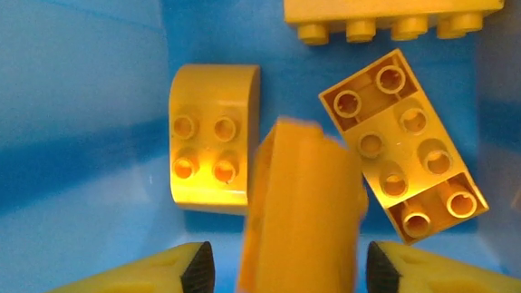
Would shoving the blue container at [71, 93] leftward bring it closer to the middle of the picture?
no

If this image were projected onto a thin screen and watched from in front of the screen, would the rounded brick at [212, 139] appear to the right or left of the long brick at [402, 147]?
left

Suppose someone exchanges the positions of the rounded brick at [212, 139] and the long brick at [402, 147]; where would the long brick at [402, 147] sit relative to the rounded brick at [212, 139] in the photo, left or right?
left

